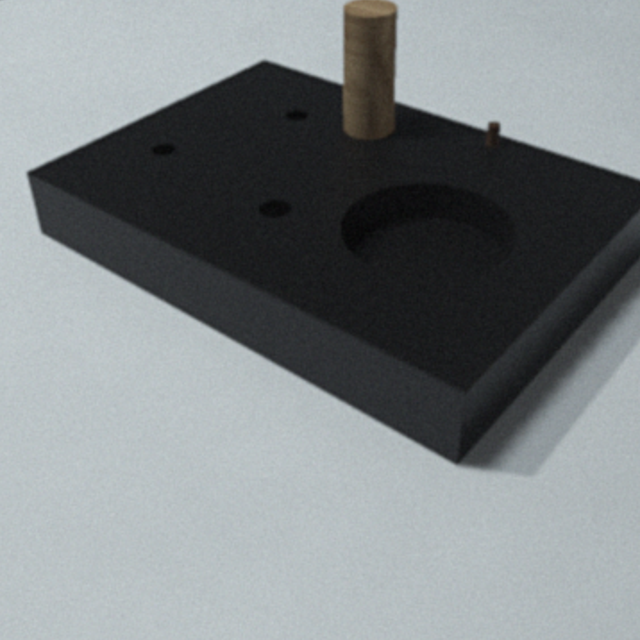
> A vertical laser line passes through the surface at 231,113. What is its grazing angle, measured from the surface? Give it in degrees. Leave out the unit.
90
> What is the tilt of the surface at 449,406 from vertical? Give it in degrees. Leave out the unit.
0
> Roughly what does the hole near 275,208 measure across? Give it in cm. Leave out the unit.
1.0
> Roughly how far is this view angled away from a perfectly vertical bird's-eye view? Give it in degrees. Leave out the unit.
50
